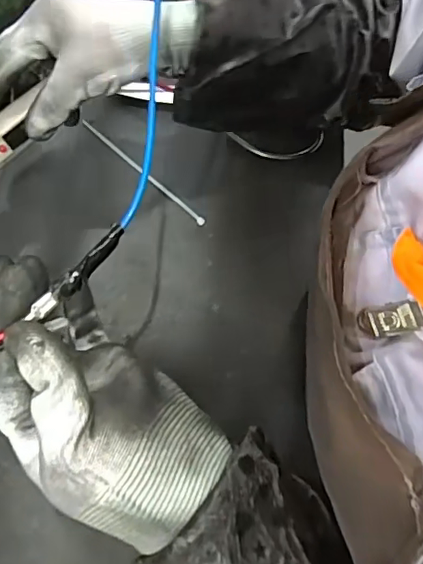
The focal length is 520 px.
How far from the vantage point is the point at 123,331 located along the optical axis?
408mm

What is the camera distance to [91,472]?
9.29 inches

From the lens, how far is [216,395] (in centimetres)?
40.6

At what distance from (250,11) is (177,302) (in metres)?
0.225

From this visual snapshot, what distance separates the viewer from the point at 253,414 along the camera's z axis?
40.3 cm

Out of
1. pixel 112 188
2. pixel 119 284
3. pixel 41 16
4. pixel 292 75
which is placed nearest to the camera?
pixel 41 16

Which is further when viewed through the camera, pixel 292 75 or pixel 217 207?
pixel 217 207

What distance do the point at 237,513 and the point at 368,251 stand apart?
0.133 metres

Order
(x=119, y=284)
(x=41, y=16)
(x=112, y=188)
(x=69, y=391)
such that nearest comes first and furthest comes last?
1. (x=69, y=391)
2. (x=41, y=16)
3. (x=119, y=284)
4. (x=112, y=188)

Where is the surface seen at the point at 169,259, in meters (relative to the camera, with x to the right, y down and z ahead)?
(-0.035, -0.022, 0.430)

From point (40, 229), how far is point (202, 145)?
0.532 ft

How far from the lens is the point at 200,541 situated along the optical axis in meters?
0.245

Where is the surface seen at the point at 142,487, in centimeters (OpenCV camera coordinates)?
(-3.0, 8.4, 24.3)

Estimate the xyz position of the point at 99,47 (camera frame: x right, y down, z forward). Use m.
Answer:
(-0.069, -0.144, 0.293)

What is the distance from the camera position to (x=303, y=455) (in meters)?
0.390

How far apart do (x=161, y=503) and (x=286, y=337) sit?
0.200 m

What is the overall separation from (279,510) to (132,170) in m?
0.297

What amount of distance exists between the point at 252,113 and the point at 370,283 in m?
0.189

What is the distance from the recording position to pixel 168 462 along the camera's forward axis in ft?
0.826

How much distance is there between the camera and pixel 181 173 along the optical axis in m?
0.450

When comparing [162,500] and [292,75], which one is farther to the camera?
[292,75]

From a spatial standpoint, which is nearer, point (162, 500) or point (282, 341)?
point (162, 500)

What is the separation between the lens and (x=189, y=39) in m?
0.315
